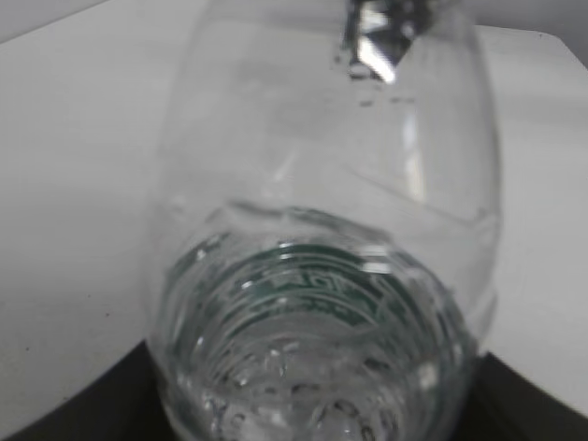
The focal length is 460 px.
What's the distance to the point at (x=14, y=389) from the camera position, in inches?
Measured from the camera, the point at (x=14, y=389) is 6.4 in away.
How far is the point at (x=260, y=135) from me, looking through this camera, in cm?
The depth of the point at (x=260, y=135) is 30.6 cm.
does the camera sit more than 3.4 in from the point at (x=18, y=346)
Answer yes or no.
yes
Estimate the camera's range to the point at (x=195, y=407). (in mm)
The point at (x=195, y=407) sits 113 mm from the camera.
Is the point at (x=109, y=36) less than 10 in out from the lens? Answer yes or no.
no
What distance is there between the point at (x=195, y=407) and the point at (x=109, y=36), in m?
A string stretched from the point at (x=195, y=407) to the point at (x=109, y=36) would measure 0.436 m.
